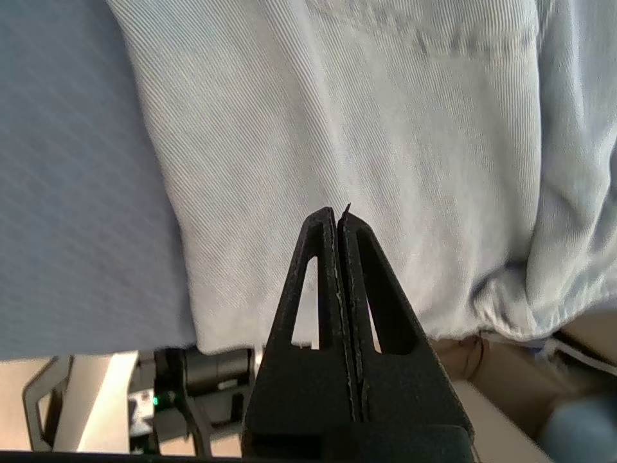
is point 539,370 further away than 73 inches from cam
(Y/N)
N

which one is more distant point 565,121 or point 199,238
point 565,121

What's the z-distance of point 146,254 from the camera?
around 7.9 inches

